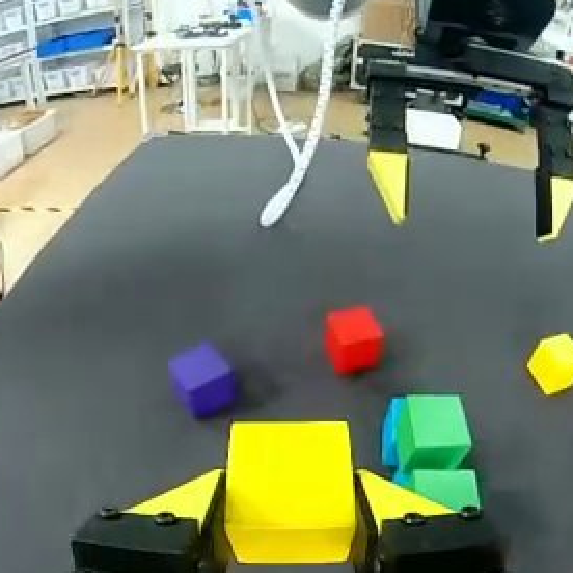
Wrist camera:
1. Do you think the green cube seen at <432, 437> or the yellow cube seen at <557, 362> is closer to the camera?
the green cube
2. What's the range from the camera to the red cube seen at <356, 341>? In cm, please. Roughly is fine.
approximately 28 cm
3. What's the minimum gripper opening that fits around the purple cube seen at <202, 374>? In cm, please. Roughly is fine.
approximately 3 cm
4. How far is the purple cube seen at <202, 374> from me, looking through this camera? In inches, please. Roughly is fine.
approximately 10 in
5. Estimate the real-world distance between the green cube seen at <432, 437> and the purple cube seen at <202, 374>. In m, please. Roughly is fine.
approximately 0.14 m
